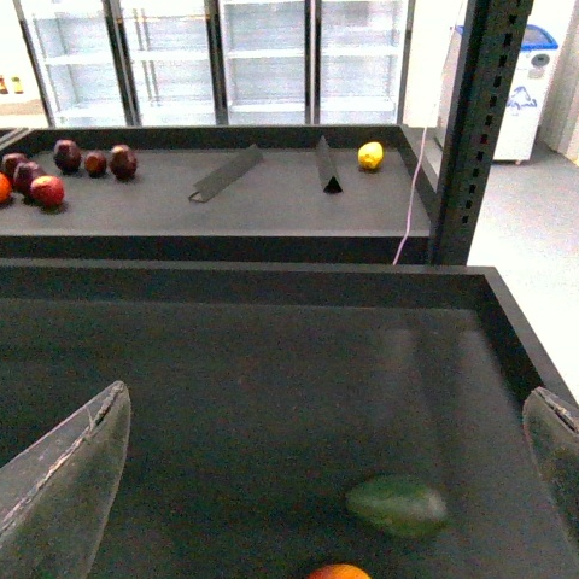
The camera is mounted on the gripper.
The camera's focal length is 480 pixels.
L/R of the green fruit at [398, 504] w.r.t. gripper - right
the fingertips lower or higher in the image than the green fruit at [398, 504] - higher
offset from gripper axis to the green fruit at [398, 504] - right 0.098 meters, down 0.333 meters
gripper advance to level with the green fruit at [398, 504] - 0.220 meters
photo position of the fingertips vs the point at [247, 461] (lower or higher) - higher
